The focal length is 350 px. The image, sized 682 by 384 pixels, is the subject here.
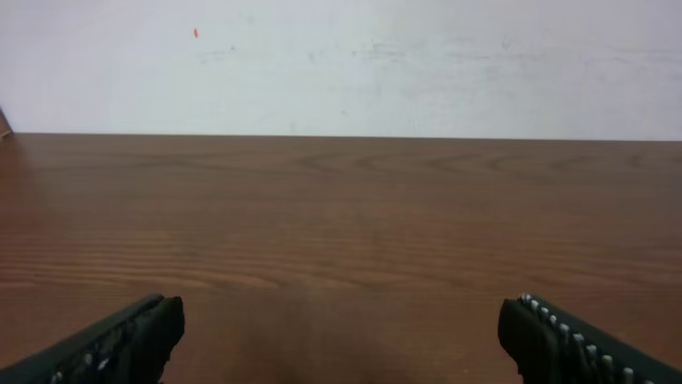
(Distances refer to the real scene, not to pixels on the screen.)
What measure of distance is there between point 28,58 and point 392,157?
1.964 feet

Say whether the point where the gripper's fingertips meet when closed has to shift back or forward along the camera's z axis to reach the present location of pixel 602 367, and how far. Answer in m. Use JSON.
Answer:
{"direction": "back", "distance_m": 0.031}

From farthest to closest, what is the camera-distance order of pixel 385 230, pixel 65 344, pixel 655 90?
pixel 655 90
pixel 385 230
pixel 65 344

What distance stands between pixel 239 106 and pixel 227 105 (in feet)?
0.065

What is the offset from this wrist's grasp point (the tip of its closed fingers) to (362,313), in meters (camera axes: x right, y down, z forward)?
(0.018, 0.070, 0.201)

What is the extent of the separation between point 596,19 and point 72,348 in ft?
2.323

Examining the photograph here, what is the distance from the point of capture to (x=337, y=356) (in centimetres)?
26.2

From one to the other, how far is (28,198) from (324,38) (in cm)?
45.3

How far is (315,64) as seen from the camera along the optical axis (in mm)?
555

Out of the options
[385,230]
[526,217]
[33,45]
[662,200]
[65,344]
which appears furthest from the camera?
[33,45]

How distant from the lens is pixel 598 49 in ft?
1.818

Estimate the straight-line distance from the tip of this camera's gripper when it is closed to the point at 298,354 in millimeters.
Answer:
193

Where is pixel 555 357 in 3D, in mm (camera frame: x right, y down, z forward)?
(48, 37, 77)

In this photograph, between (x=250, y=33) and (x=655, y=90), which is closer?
(x=250, y=33)

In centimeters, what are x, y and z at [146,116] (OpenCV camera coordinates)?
(-34.1, -13.1, 59.5)

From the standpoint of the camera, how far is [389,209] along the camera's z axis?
0.430 metres

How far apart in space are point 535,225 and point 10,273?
550 millimetres

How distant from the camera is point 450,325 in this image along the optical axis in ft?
0.943

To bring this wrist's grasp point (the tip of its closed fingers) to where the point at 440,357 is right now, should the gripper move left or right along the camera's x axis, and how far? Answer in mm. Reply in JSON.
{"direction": "right", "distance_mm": 75}

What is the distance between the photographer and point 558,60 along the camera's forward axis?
561 mm

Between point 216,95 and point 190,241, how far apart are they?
303 millimetres

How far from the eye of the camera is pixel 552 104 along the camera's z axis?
598mm

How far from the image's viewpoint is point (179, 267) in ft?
1.106

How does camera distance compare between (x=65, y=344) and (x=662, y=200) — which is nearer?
(x=65, y=344)

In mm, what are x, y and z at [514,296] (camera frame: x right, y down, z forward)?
(157, 95, 316)

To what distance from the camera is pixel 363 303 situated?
12.03 inches

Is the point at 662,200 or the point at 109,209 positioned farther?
the point at 662,200
